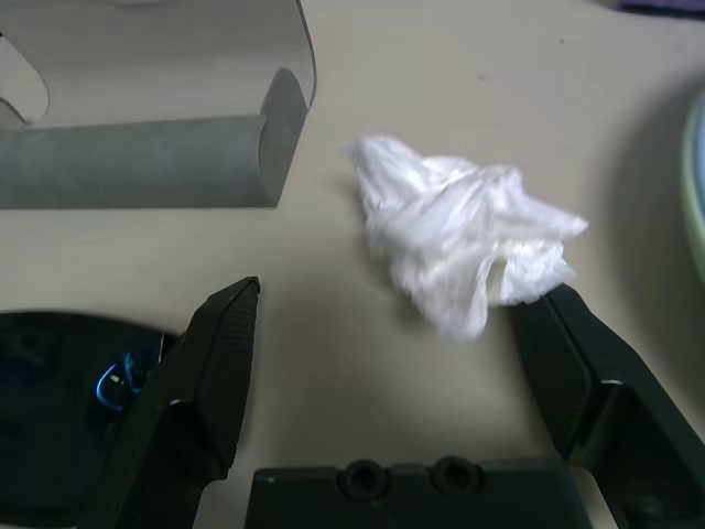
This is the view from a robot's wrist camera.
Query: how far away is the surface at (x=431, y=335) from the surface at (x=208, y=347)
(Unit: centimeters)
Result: approx. 6.3 cm
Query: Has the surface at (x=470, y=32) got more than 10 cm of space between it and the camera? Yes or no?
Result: yes
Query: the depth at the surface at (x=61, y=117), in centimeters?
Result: approx. 21.3 cm
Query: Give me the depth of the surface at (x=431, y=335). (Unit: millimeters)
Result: approx. 125 mm
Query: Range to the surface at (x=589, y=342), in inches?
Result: approx. 3.3 in
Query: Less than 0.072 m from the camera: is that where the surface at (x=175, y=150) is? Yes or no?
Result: no
